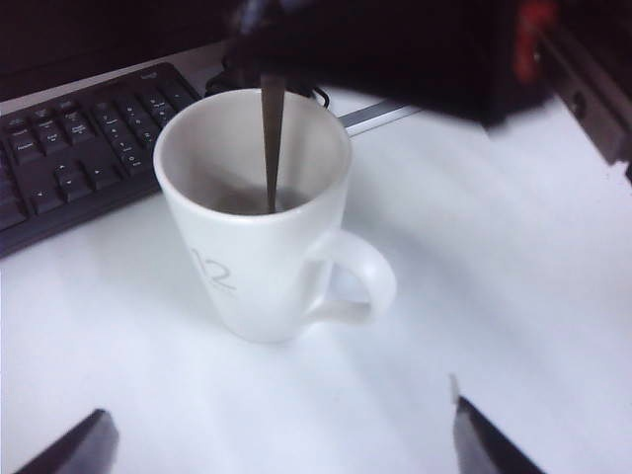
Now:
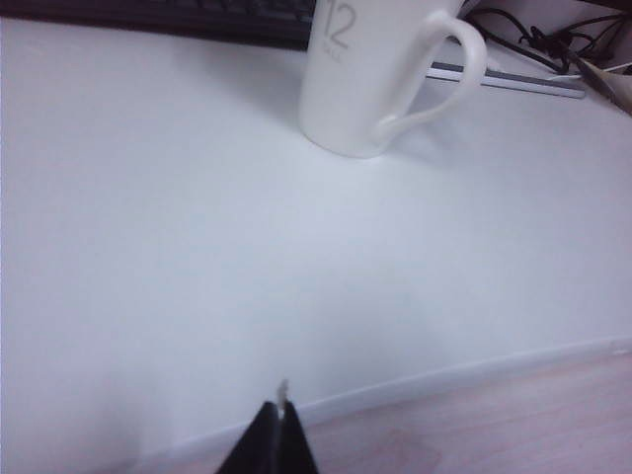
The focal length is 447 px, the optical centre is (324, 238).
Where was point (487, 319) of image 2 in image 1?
out of view
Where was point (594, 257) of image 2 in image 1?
[576, 357]
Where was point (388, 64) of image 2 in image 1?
[286, 288]
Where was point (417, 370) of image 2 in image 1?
out of view
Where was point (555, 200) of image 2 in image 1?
[519, 281]
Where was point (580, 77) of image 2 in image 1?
hidden
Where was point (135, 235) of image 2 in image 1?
out of view
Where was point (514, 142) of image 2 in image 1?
[459, 202]
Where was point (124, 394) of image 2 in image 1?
out of view
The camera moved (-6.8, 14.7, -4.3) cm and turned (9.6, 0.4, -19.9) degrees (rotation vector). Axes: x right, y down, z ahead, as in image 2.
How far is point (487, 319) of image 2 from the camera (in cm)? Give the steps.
Same point in image 1: out of view, so can't triangulate
Depth ≈ 22.5 cm
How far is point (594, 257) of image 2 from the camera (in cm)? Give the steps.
Same point in image 1: (576, 357)
Lens distortion: small
Corrected for the turn = (576, 357) rotated by (-9.6, -0.4, 19.9) degrees = (518, 527)
Disparity in y = 527 − 257 = 270 px
Pixels from centre = 527 − 238 = 289 px
Depth = (focal length × move down − pixels from centre × move ahead) ÷ disparity = (447 × 14.7 − 289 × (-4.3)) ÷ 270 = (6570.9 − (-1242.7)) ÷ 270 = 7813.6 ÷ 270 = 28.9 cm
